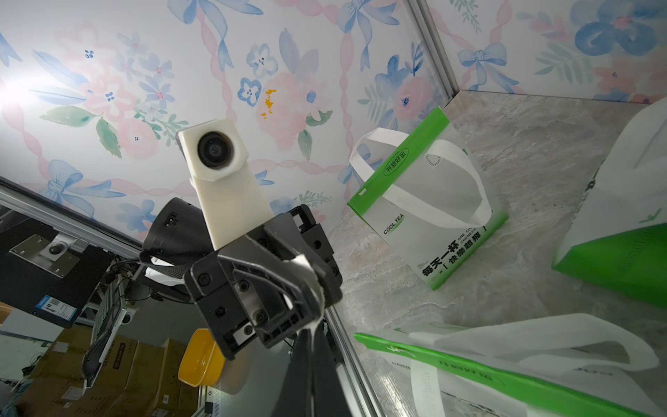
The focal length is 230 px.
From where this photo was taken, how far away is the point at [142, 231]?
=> 659mm
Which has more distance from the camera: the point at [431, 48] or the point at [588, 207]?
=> the point at [431, 48]
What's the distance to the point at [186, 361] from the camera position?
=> 865mm
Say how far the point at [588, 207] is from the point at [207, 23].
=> 734mm
